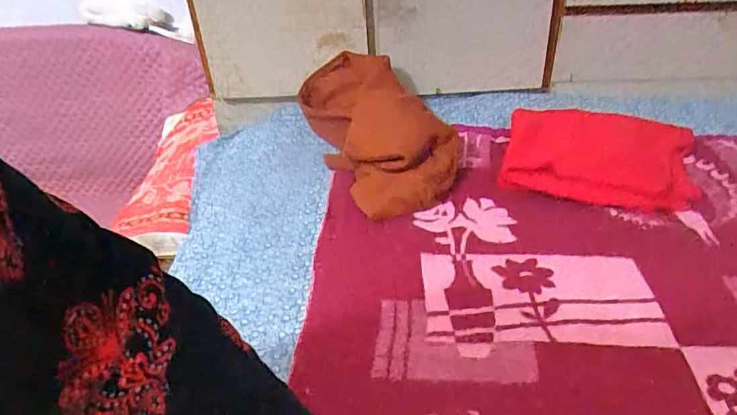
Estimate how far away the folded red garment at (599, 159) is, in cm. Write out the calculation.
Endpoints: (502, 163), (701, 194)
Physical size: about 35.5 cm
Apparent size = sqrt((701 - 502)^2 + (194 - 163)^2) = 201 px
Focal length: about 510 px
Depth = focal length * physical size / apparent size = 510 * 35.5 / 201 = 90.1 cm
